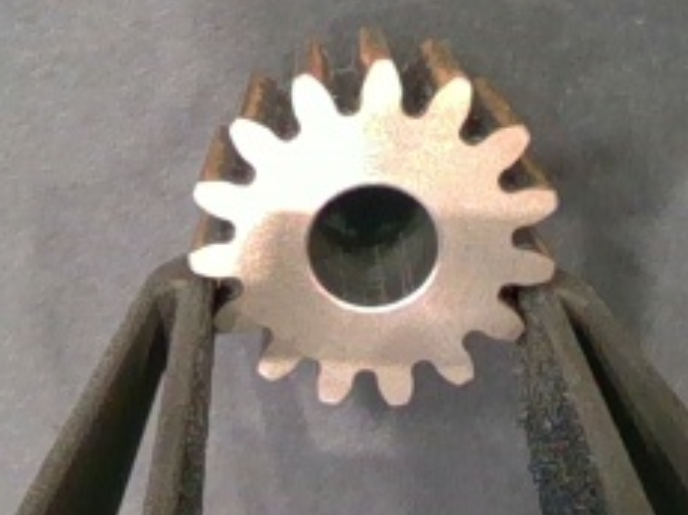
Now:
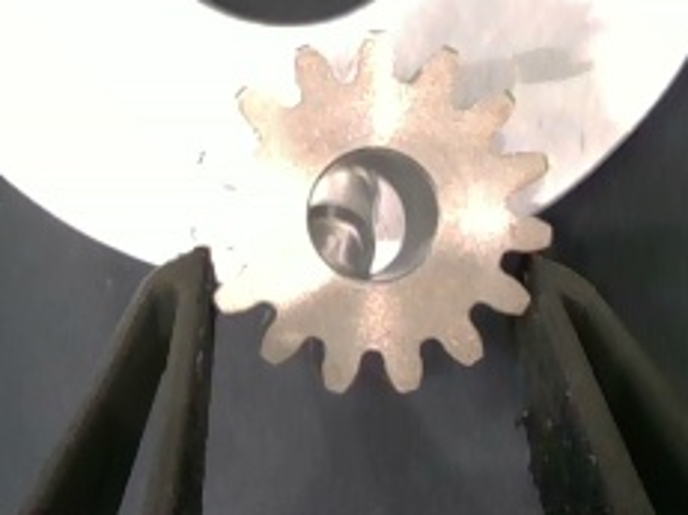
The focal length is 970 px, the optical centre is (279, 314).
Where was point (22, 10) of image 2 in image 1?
out of view
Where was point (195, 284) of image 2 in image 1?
on the gripper
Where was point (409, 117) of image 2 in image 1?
moved
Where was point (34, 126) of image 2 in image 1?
out of view
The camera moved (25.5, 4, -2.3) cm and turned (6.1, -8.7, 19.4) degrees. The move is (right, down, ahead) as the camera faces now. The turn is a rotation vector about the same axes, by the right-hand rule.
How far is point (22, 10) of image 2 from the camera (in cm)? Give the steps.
Match in image 1: out of view, so can't triangulate
Depth by eye ≈ 15.2 cm
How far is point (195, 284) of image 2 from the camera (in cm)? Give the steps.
Match in image 1: it moves with the camera, so can't triangulate
Depth by eye ≈ 11.2 cm
